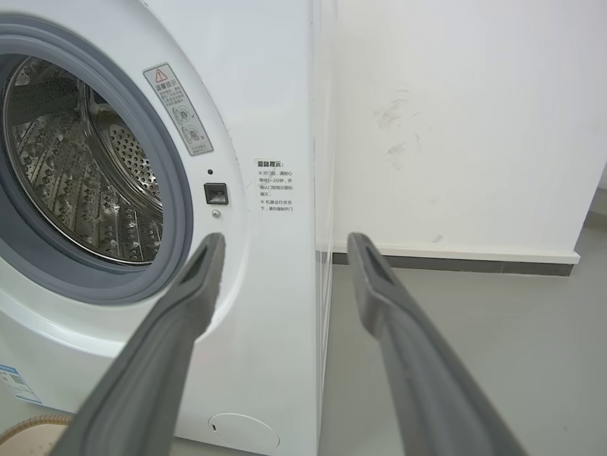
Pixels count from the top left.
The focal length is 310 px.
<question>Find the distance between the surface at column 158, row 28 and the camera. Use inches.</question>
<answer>9.3 inches</answer>
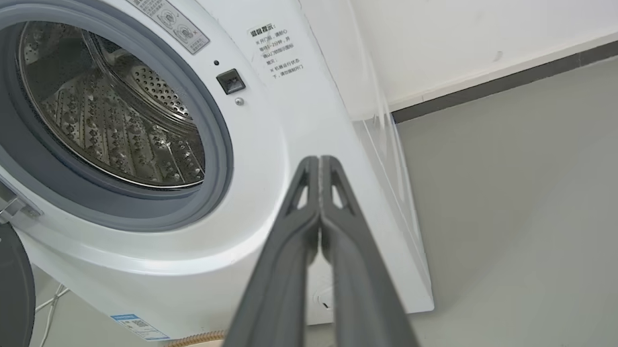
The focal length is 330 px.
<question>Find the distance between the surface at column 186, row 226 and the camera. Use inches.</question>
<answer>19.4 inches</answer>
